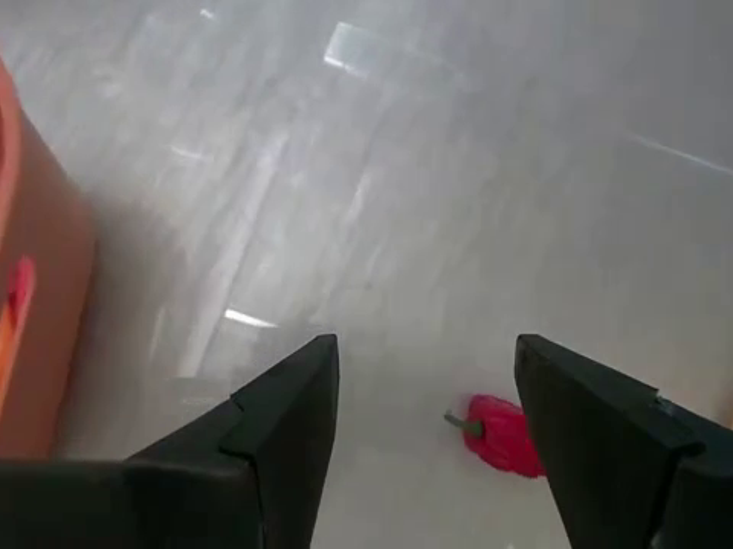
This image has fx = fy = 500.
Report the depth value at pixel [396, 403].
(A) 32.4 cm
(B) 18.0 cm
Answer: B
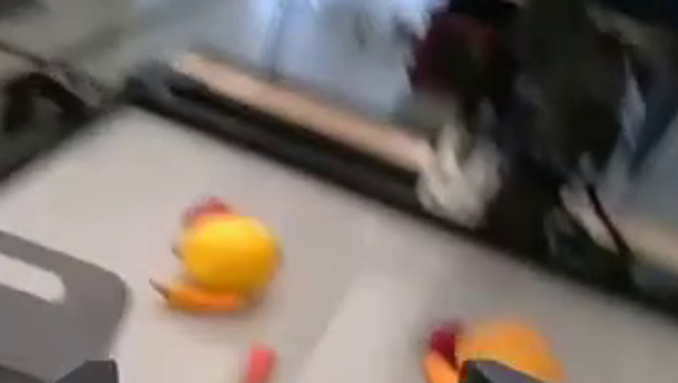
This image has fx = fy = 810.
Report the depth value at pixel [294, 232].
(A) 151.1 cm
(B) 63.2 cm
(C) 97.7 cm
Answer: B
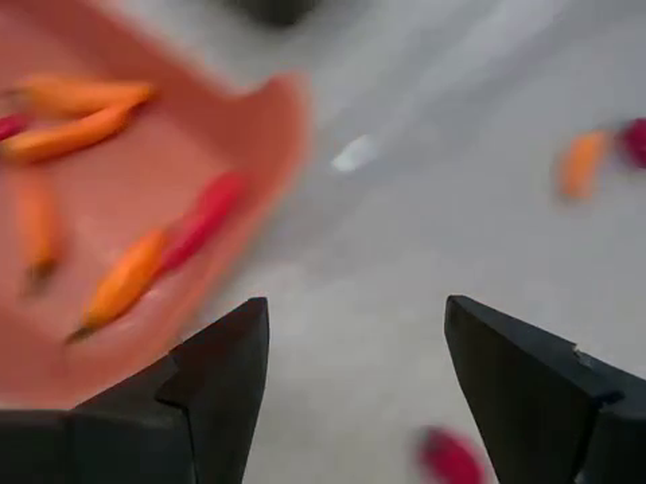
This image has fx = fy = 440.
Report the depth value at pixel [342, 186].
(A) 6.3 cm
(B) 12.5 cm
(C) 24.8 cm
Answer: C
